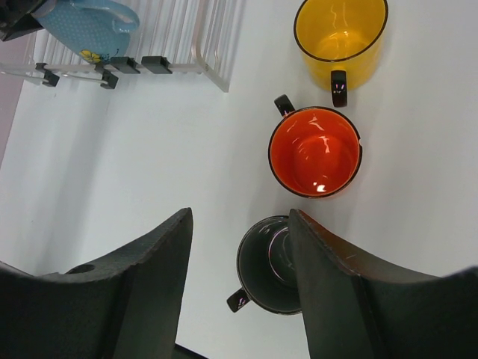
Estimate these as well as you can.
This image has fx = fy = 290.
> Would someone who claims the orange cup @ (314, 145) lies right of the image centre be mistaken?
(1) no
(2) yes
1
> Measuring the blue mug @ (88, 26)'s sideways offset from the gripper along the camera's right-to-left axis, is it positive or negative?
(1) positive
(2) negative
1
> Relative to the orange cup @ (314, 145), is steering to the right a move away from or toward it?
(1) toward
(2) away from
1
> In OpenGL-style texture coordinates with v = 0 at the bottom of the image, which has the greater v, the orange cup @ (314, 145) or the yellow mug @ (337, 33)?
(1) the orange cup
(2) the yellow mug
2
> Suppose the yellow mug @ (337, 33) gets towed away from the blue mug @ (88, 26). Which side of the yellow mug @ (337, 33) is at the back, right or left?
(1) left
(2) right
1
